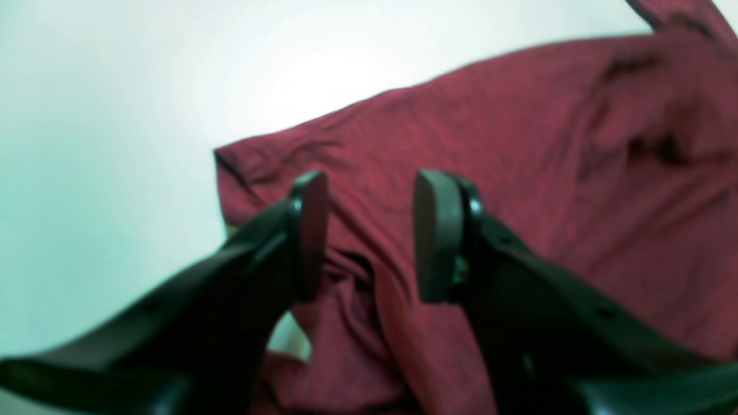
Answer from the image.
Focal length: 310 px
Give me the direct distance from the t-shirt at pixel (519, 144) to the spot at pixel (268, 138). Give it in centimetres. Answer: 16.8 centimetres
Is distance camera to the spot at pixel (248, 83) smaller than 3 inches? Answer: no
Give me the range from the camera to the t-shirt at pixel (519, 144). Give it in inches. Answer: 8.7 inches
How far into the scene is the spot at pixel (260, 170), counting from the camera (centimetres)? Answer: 17.1 centimetres
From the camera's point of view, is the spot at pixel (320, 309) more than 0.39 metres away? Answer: no
